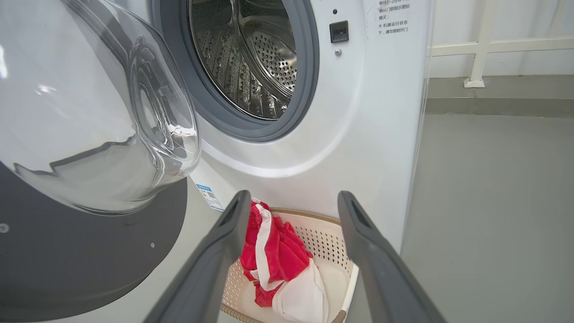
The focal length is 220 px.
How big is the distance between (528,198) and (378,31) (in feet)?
2.006

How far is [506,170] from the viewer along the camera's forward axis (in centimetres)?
58.9

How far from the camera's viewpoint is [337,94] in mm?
308

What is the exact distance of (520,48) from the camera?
0.754m

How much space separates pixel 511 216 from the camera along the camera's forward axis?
483 mm

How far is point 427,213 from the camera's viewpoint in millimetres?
550

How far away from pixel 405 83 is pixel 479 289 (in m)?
0.424

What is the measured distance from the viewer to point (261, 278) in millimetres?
406

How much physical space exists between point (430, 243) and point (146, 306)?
694mm

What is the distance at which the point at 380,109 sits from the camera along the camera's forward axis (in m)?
0.274

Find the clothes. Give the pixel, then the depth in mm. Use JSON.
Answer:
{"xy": [278, 251], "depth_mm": 420}

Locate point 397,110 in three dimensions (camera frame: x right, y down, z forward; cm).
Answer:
(13.5, -5.8, 26.5)

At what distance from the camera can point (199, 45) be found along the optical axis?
1.583 feet

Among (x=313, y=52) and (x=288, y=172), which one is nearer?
(x=313, y=52)

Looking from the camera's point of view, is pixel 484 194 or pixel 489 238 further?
pixel 484 194

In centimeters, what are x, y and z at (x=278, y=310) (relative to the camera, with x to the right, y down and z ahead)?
(-1.5, 27.7, 39.6)

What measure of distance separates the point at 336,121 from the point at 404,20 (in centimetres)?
14.8

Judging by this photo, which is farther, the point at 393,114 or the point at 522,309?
the point at 522,309

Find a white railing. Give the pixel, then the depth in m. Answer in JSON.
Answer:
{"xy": [480, 49], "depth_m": 0.794}
